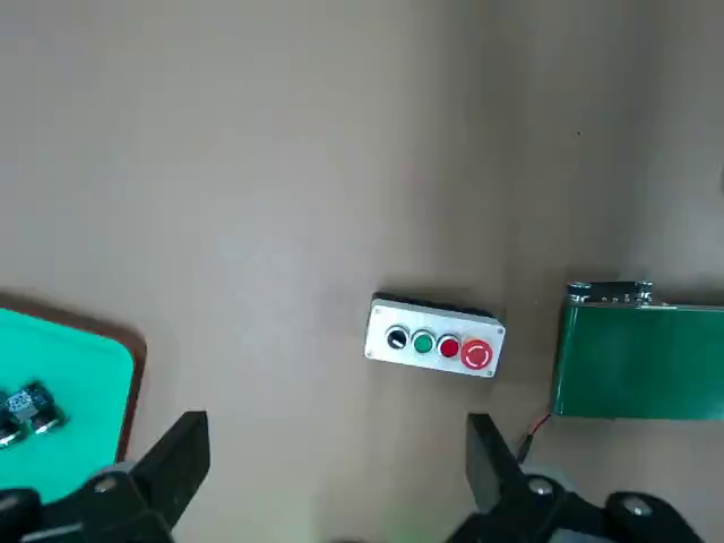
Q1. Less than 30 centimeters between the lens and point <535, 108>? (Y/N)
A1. N.

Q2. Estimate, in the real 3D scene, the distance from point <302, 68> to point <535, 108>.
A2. 300 millimeters.

